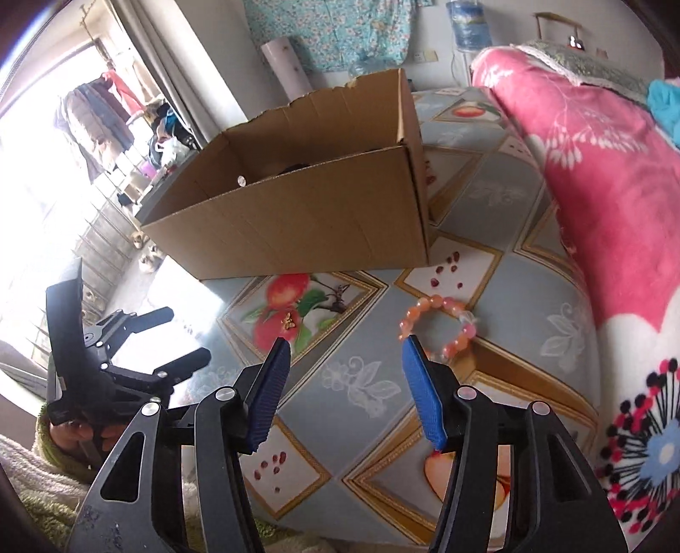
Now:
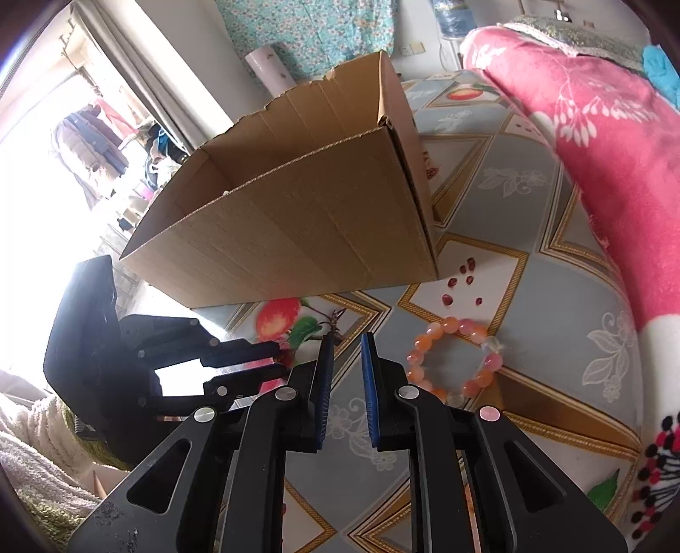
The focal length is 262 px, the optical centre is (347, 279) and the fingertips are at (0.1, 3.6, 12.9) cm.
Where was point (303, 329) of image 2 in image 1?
[311, 299]
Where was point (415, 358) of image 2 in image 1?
[406, 325]
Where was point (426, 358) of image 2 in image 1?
[414, 325]
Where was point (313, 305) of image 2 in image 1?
[321, 280]
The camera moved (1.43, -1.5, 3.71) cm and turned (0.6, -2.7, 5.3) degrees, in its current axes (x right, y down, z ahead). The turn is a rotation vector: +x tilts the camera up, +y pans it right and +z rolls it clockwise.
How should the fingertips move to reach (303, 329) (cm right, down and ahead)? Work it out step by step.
Same point in image 1: (311, 299)
Lens distortion: small
Corrected for the turn = (311, 299) rotated by (-0.6, 2.7, -5.3) degrees = (326, 304)
Parallax in y = 304 - 329 = -25 px
Pixels from centre = 304 - 279 = 25 px
Depth = (focal length * move down - pixels from centre * move ahead) / parallax = (262 * (-1.5) - 25 * 3.71) / (-25) = (-393 - 92.75) / (-25) = -485.75 / (-25) = 19.4 cm
Right of the camera = (x - centre x) * depth / focal length = (303 - 347) * 19.4 / 262 = -3.3 cm
Down from the camera = (y - centre y) * depth / focal length = (329 - 279) * 19.4 / 262 = 3.7 cm
From the fingertips = (right, down, depth) - fingertips = (-3.3, 3.7, 19.4) - (0.1, 3.6, 12.9) = (-3.4, 0.1, 6.5) cm
Between the fingers? no
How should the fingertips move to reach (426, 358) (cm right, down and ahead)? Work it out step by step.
Same point in image 1: (414, 325)
Lens distortion: too large to triangulate
Depth by eye: about 14.0 cm
Right of the camera: about 4.5 cm
Down from the camera: about 4.5 cm
From the fingertips = (right, down, depth) - fingertips = (4.5, 4.5, 14.0) - (0.1, 3.6, 12.9) = (4.4, 0.9, 1.1) cm
Between the fingers? maybe
